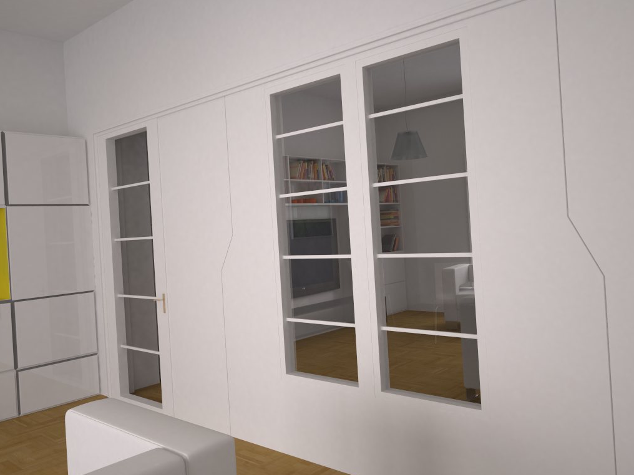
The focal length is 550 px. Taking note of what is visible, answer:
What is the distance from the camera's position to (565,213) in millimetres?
2425

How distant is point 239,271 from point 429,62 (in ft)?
6.28

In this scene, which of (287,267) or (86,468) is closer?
(86,468)

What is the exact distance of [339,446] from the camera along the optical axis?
3370 mm

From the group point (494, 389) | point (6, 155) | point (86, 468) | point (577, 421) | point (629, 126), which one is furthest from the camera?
point (6, 155)

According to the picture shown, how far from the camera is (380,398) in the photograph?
315 centimetres

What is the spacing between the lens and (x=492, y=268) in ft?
8.73

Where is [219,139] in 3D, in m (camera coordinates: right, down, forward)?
(-0.71, -0.71, 3.98)

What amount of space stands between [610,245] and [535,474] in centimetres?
112

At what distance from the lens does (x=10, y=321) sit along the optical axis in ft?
15.6

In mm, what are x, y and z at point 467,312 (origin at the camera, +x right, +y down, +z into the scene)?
(760, 381, 2812)

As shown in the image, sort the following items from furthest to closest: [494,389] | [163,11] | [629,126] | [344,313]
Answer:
1. [163,11]
2. [344,313]
3. [494,389]
4. [629,126]

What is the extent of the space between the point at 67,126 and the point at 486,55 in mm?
4451

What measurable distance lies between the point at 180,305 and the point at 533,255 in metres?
2.84

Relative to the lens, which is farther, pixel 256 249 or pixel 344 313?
pixel 256 249

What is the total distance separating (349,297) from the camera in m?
3.31

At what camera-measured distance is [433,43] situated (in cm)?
281

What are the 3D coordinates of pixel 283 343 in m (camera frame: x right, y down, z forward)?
(-0.22, 0.70, 3.65)

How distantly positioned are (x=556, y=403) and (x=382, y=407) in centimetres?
98

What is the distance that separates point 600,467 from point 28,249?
4605mm

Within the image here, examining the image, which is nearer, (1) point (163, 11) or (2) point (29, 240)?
(1) point (163, 11)

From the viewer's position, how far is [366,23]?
307 cm

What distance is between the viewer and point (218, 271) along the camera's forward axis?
13.3 ft
